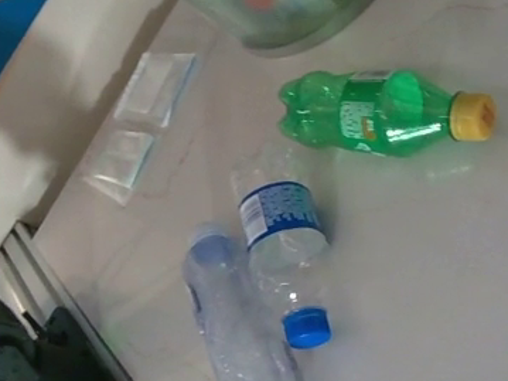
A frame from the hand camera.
Operator: If the photo were a map with north at the top, would the green bottle at x=379, y=112 be north of the blue cap at x=307, y=329?
Robot: yes
Operator: If the left half of the photo were blacked out, could you still see the green bottle at x=379, y=112?
Robot: yes
Operator: If a banner gradually covered the image from the top down, which of the green bottle at x=379, y=112 or the blue cap at x=307, y=329 would be hidden first?
Robot: the green bottle
